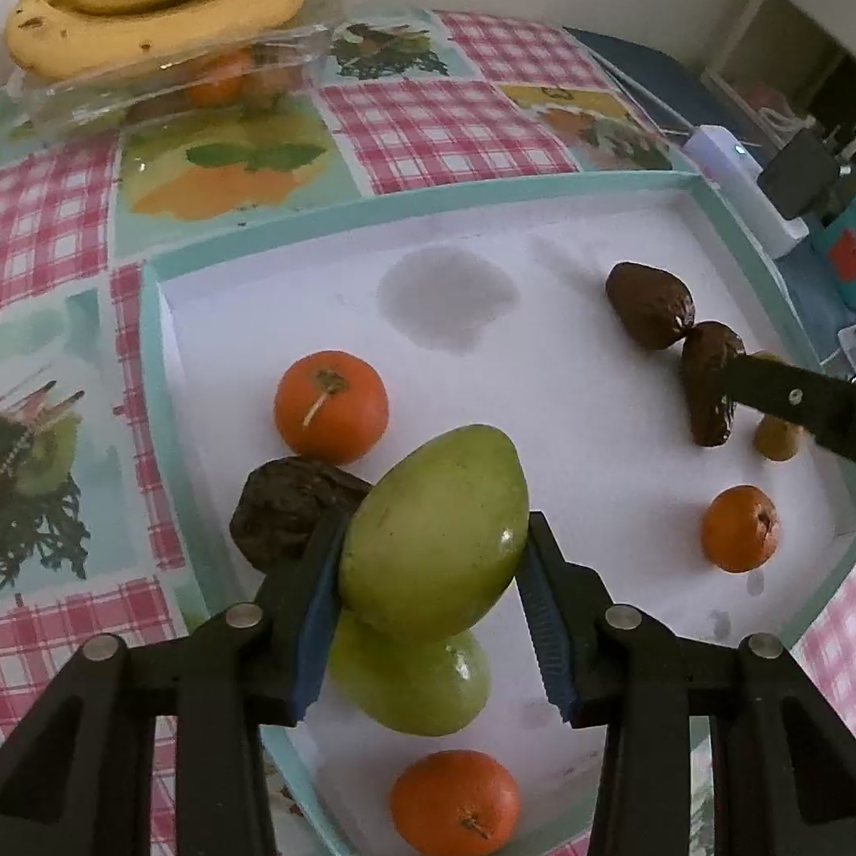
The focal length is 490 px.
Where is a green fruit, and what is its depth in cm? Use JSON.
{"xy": [434, 543], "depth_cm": 9.4}
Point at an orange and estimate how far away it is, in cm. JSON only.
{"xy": [740, 522], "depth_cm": 16.0}
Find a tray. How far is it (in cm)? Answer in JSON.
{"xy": [371, 279], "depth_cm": 19.3}
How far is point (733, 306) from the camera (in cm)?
24.2
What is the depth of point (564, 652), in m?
0.071
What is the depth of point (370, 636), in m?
0.114
